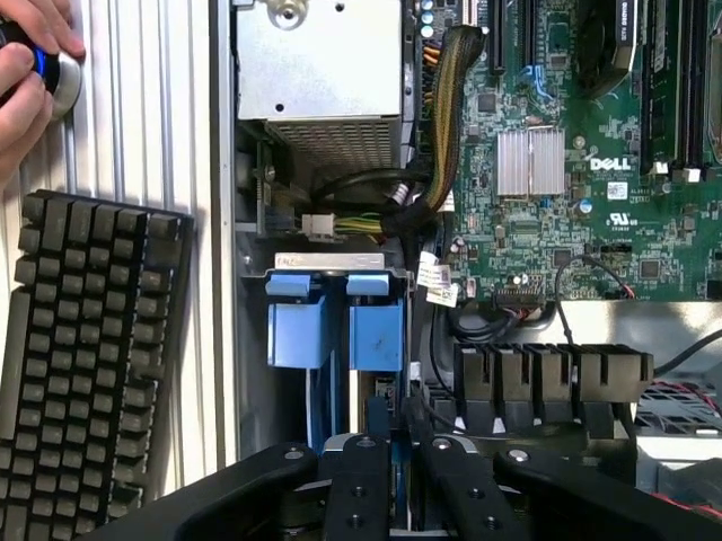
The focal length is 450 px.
Between the surface at (x=687, y=523) and the surface at (x=504, y=284), the greater distance from the camera belongs to the surface at (x=504, y=284).
Going straight from the surface at (x=46, y=374) to the surface at (x=156, y=286) covers 4.6 inches.
Ranking the blue-framed disk seen at (x=377, y=334) and the slatted table seen at (x=135, y=112) by depth, the farther comes out as the slatted table.
From the lens, the surface at (x=522, y=251) is about 12.1 inches away.
The 3D distance between the slatted table seen at (x=135, y=112) and the keyboard seen at (x=90, y=361) comes to 7.8 inches.
The distance from the surface at (x=280, y=438) to the blue-framed disk seen at (x=377, y=334) is 4.1 inches.
